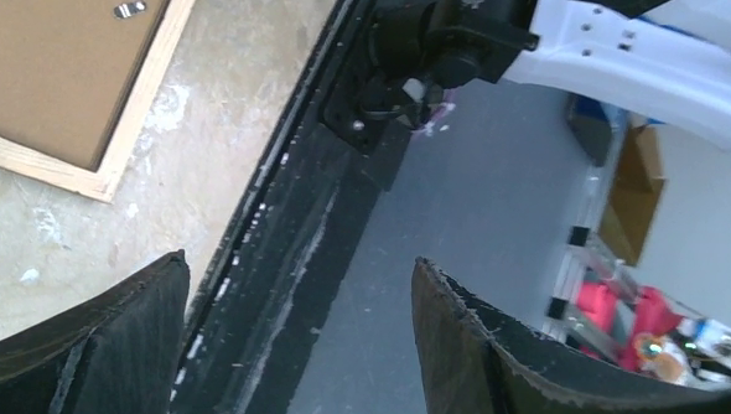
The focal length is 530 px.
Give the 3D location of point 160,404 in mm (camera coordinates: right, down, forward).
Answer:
(-47, 45, 121)

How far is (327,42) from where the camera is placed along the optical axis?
1.455 ft

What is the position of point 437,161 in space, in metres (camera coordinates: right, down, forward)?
(0.075, -0.048, 0.567)

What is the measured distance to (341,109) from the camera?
45.5 centimetres

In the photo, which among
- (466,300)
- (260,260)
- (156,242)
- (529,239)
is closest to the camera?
(466,300)

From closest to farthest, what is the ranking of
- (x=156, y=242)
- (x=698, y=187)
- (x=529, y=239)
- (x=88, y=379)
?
(x=88, y=379), (x=156, y=242), (x=529, y=239), (x=698, y=187)

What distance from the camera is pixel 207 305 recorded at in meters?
0.393

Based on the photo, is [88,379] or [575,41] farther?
[575,41]

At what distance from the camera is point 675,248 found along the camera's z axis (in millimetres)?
2223

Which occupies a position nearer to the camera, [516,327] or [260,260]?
[516,327]

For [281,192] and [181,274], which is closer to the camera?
[181,274]

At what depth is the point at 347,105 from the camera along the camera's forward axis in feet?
1.508

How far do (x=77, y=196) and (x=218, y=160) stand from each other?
0.101 meters

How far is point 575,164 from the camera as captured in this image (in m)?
0.798

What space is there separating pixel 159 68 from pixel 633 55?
1.062 feet

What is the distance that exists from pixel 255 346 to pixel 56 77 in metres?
0.247

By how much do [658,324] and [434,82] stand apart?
745 mm

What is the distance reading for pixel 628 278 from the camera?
923mm

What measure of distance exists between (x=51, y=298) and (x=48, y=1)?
17.4 centimetres

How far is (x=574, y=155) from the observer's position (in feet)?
2.594

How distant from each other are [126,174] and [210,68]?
95 millimetres

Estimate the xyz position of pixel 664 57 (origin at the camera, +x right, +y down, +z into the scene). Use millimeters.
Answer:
(207, -104, 377)

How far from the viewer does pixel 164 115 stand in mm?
349
